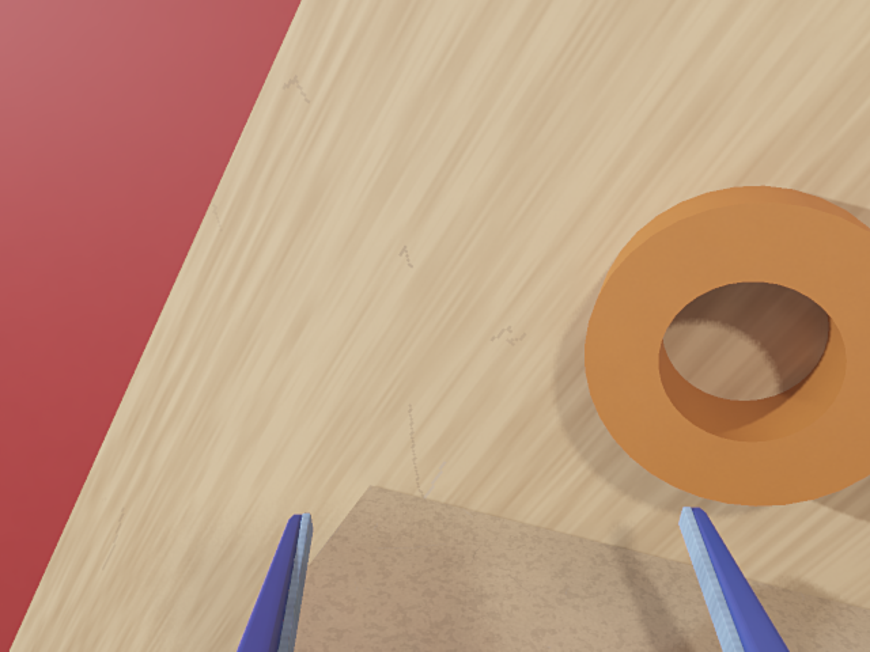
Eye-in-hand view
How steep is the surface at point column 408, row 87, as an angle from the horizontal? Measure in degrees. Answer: Approximately 0°.
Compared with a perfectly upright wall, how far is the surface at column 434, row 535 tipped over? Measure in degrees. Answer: Approximately 0°.
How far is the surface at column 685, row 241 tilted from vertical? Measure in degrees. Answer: Approximately 90°.
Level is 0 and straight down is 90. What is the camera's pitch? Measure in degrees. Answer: Approximately 63°.
